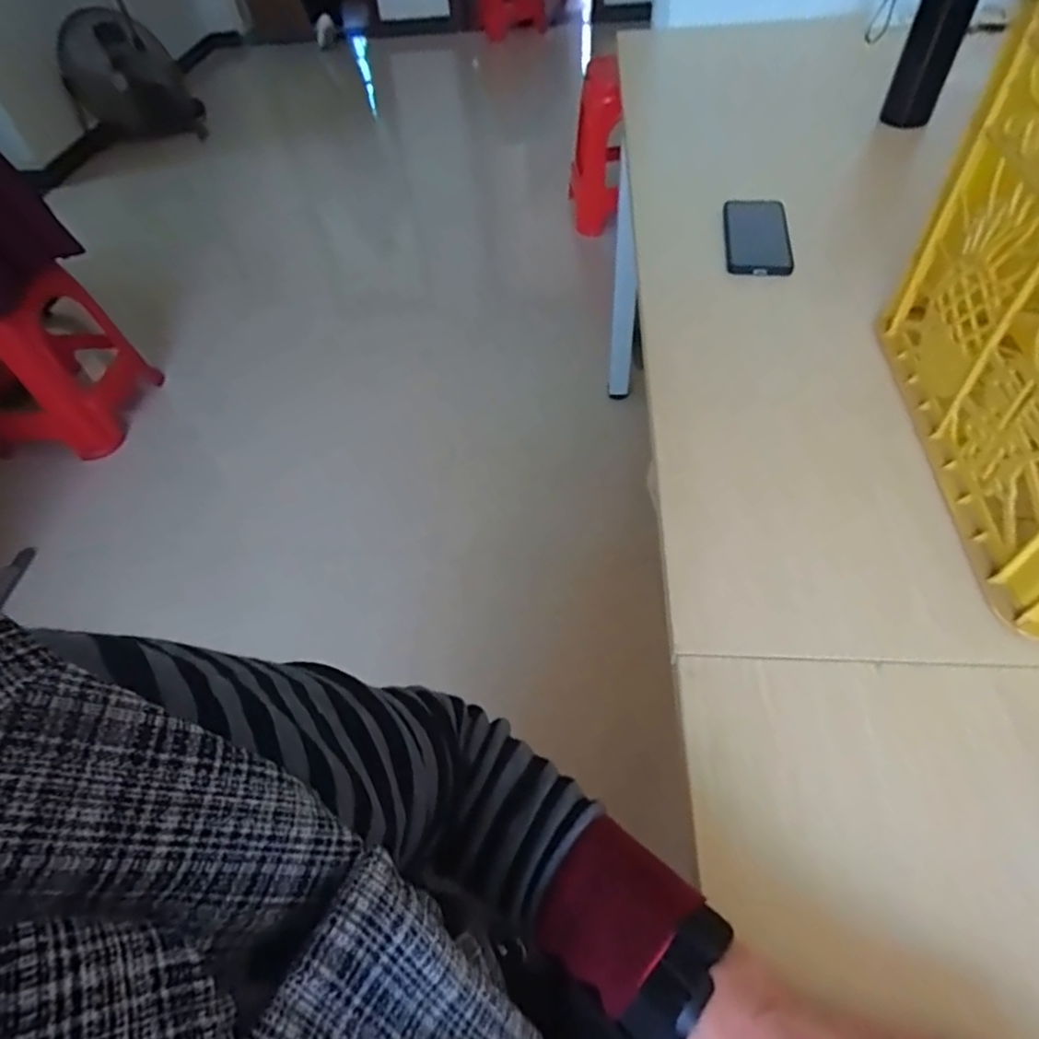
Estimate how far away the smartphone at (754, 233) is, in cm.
74.6
